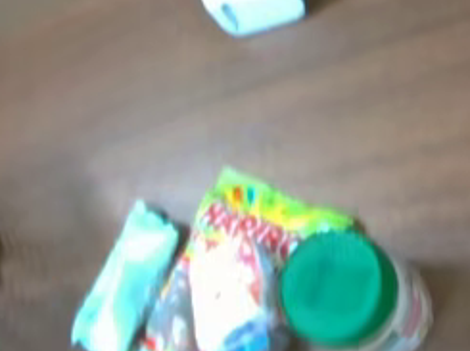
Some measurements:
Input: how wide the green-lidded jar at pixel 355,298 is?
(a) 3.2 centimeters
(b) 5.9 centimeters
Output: b
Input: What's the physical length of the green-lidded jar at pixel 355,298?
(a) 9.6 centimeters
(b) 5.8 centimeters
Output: a
